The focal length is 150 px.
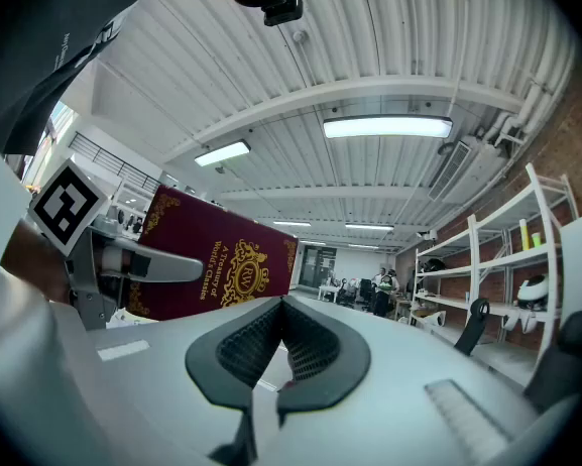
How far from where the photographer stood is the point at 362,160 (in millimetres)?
2083

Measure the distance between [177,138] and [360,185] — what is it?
3554 millimetres

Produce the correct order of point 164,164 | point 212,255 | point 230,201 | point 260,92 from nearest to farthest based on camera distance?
1. point 212,255
2. point 260,92
3. point 164,164
4. point 230,201

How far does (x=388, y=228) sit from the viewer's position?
343.3cm

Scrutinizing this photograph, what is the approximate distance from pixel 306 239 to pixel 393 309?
3.801 metres

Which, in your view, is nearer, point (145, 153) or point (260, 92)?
point (260, 92)

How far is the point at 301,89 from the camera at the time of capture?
1.195 m

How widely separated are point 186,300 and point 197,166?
3824mm

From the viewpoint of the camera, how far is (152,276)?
0.385 feet

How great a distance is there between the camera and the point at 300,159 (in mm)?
2370

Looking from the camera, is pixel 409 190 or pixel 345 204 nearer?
pixel 409 190

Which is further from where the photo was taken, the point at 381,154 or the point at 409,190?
the point at 409,190

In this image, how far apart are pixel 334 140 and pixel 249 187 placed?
7.815 ft

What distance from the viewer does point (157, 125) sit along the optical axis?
1.734m

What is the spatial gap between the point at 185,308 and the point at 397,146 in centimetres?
248.2

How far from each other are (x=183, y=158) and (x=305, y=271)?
5.908 meters

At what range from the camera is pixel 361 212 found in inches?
151.76

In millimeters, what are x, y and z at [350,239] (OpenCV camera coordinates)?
(2321, 269, 5803)

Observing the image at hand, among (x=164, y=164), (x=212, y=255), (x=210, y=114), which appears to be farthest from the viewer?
(x=164, y=164)

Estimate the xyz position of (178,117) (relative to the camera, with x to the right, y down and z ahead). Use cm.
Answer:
(-171.2, -175.5, 161.5)

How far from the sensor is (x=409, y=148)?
5.277 ft

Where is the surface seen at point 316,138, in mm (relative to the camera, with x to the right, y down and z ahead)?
(361, -1290, 1877)

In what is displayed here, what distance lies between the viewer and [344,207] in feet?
12.363
